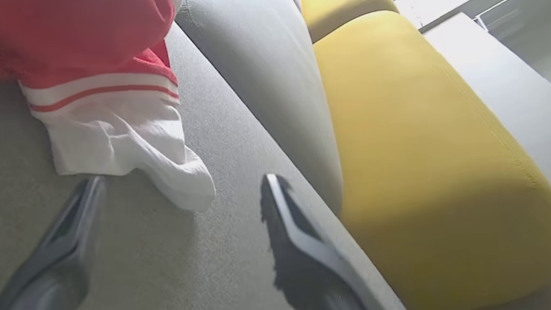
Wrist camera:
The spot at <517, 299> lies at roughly 36.4 inches from the camera.
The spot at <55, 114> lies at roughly 7.6 inches from the camera.
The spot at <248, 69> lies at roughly 27.8 inches from the camera.
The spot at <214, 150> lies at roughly 13.8 inches from the camera.
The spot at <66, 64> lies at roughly 7.1 inches from the camera.
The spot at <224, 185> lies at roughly 13.3 inches from the camera.
